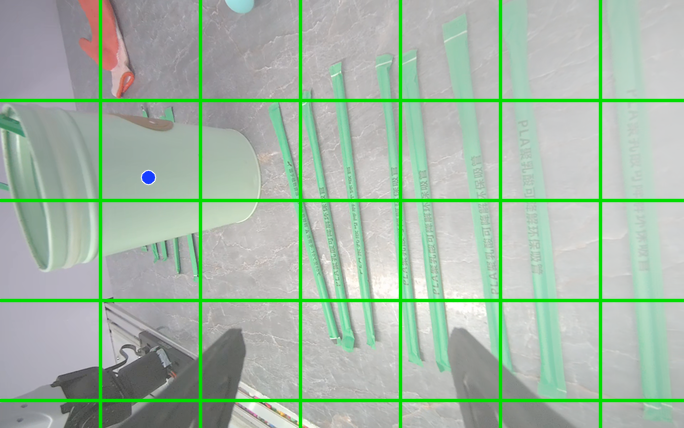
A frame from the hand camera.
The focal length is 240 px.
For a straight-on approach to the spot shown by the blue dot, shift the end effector 14.9 cm to the left and 2.7 cm up.
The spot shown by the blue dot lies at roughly 18.0 cm from the camera.
